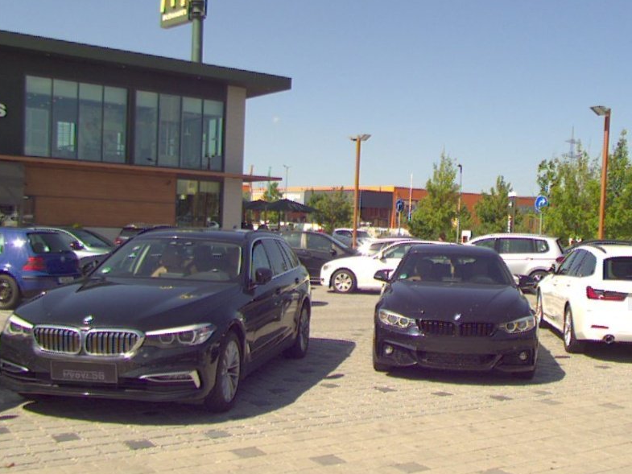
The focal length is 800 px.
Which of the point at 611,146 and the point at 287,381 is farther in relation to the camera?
the point at 611,146

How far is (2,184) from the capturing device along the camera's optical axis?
36.6 m

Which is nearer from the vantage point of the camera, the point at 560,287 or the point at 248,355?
the point at 248,355

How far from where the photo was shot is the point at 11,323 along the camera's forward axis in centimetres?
652

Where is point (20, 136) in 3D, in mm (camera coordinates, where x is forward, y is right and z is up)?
(37935, -13679, 4475)

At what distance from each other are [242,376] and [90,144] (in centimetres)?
3777

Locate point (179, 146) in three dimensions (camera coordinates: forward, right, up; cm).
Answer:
(4235, -707, 458)

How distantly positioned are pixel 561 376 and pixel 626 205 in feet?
68.4

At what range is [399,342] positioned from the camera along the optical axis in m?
8.22

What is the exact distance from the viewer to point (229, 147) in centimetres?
4373

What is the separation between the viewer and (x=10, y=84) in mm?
37677

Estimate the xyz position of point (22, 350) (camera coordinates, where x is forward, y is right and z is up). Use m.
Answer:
(6.27, -2.27, -0.85)

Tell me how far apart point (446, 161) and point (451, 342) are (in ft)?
96.4

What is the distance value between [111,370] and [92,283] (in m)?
1.22

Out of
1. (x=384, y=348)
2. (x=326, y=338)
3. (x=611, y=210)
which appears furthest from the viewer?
(x=611, y=210)

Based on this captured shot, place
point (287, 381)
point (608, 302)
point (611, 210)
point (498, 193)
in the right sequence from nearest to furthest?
point (287, 381) < point (608, 302) < point (611, 210) < point (498, 193)

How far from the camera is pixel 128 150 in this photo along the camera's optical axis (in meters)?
40.8

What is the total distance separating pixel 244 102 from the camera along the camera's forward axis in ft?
145

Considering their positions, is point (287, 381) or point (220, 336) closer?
point (220, 336)

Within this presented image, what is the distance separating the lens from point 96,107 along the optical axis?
141 ft

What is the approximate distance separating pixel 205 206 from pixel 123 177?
12.2 metres

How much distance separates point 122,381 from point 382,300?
3.38 m

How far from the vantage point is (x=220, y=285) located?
23.7 feet
